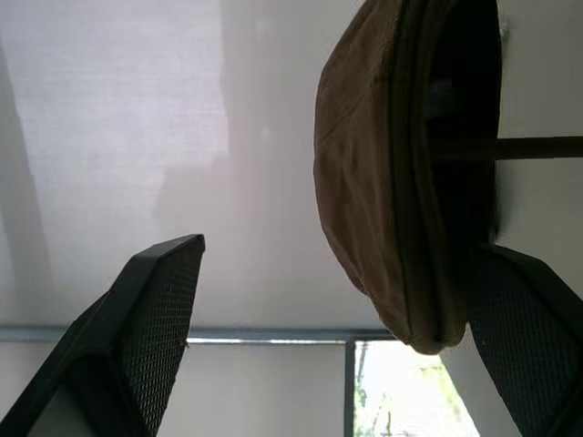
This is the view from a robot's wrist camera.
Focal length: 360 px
Comparing the point at column 421, row 169 and the point at column 132, row 127, the more distant object is the point at column 132, row 127.
From the viewpoint of this photo, the point at column 312, row 341 is 88 centimeters away.
The point at column 42, row 135 appears at a camera distance of 78 centimeters.
The camera is separated from the point at column 415, row 254 by 9 centimeters.
The camera sees the point at column 424, row 80 at a depth of 9 centimeters.
The direct distance between the point at column 415, row 254 and the point at column 421, row 169 works out to 2 centimeters.
In camera coordinates, the point at column 444, row 282 has a depth of 9 centimeters.
